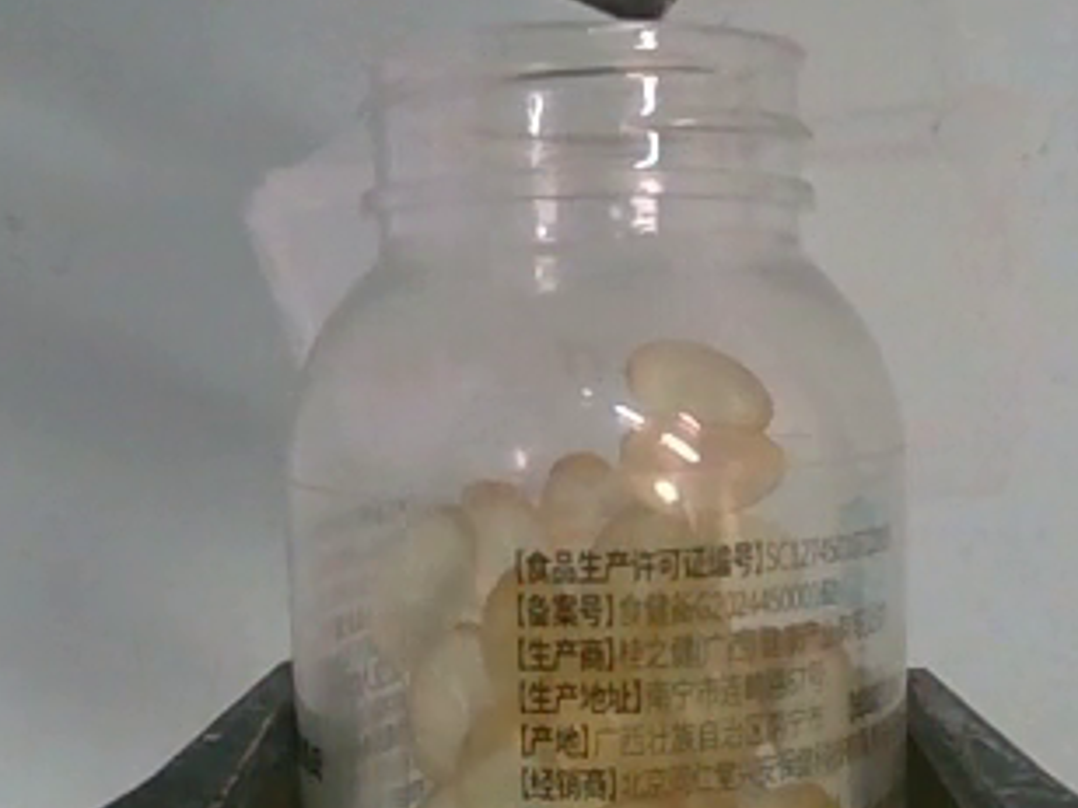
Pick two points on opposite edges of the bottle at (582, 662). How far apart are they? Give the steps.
Real size ≈ 4.8 cm
Edges: (295, 666), (900, 658)
Apparent size = √((900 - 295)² + (666 - 658)²) = 605 px
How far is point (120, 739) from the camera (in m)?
0.34
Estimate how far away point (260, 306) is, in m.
0.31
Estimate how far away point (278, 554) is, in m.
0.31
